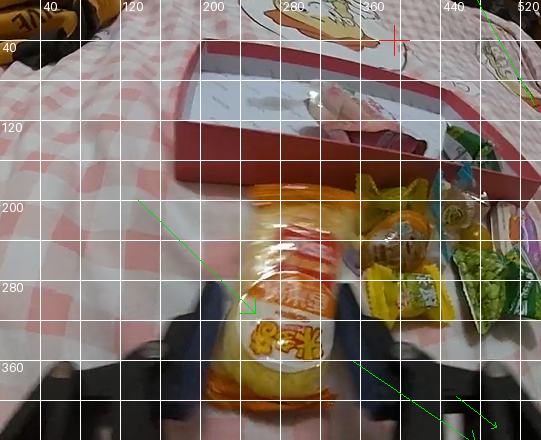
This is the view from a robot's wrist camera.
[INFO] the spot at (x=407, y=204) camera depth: 158mm
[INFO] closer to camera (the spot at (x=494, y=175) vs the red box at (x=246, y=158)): the red box at (x=246, y=158)
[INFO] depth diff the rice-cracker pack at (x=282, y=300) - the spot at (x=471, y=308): -28mm
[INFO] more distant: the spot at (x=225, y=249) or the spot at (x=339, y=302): the spot at (x=225, y=249)
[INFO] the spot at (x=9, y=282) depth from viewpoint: 90mm
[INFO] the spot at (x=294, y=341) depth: 101mm
